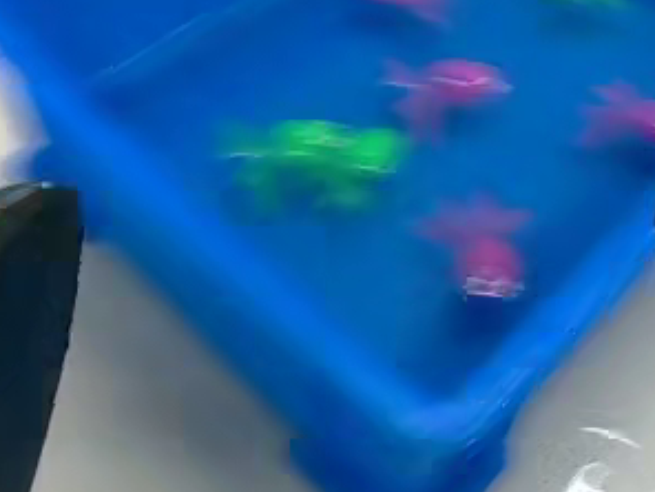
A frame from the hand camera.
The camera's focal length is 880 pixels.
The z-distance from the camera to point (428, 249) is 0.25 m.
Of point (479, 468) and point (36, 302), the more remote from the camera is point (479, 468).
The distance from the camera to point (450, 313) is 0.24 m.
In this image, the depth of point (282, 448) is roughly 0.23 m.
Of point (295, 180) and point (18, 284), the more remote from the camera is point (295, 180).
